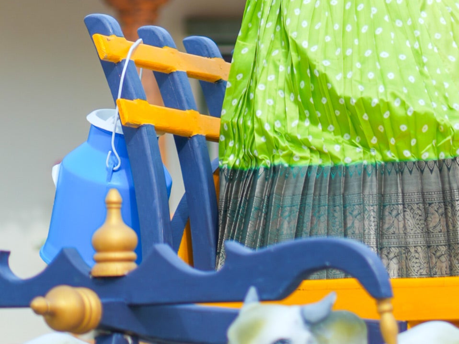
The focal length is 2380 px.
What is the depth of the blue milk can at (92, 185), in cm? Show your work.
Edges: (100, 109), (90, 266)
True size ≈ 35.5 cm
Apparent size = √((100 - 90)² + (266 - 109)²) = 157 px
Depth = focal length · true size / apparent size = 2380 · 35.5 / 157 = 538.2 cm
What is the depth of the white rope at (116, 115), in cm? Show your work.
Edges: (134, 41), (110, 180)
True size ≈ 31.7 cm
Apparent size = √((134 - 110)² + (180 - 41)²) = 141 px
Depth = focal length · true size / apparent size = 2380 · 31.7 / 141 = 535.1 cm
